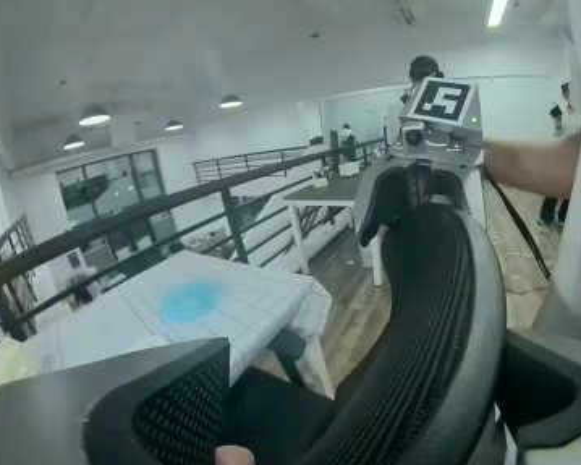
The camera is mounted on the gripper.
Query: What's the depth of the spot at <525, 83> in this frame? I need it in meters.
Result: 2.67
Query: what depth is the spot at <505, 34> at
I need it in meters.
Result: 2.53
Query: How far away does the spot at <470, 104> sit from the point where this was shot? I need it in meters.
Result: 0.19
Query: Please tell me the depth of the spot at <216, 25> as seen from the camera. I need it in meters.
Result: 3.50
